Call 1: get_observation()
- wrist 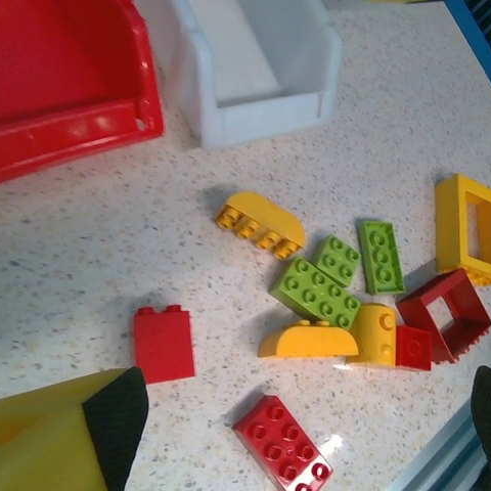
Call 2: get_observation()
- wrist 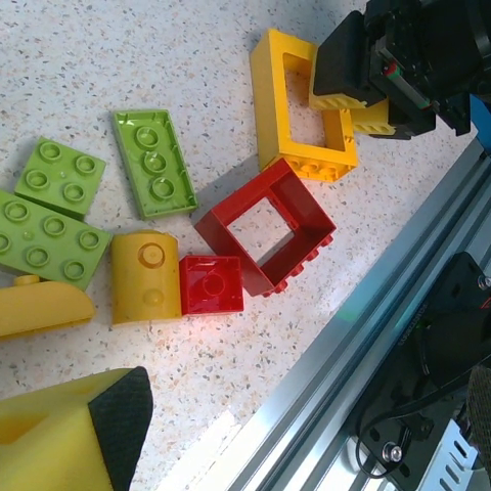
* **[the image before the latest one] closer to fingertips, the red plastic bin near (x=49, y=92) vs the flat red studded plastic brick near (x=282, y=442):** The flat red studded plastic brick.
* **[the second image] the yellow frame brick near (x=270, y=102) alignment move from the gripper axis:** Left 2.8 cm, then up 3.6 cm.
